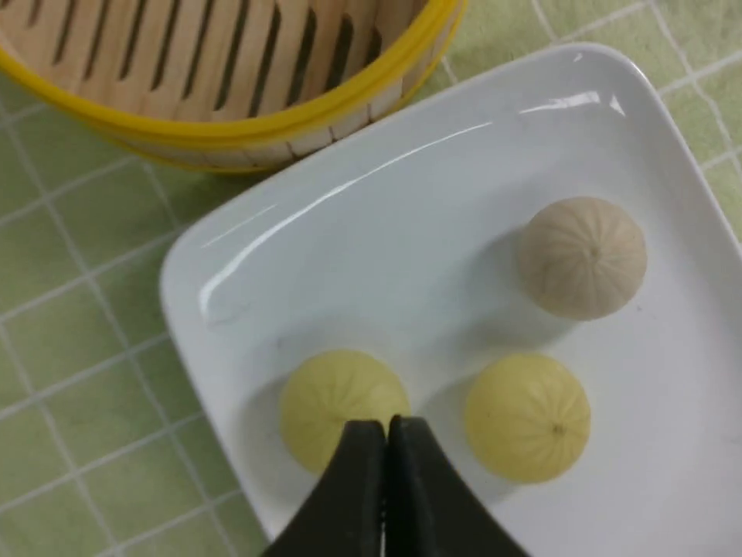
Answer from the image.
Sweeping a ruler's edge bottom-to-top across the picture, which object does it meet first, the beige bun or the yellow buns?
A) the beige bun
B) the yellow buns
B
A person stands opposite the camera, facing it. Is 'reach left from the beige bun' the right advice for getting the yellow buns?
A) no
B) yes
A
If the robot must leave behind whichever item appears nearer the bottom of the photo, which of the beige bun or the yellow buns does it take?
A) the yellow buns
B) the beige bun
B
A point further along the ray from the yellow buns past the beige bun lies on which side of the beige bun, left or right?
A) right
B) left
A
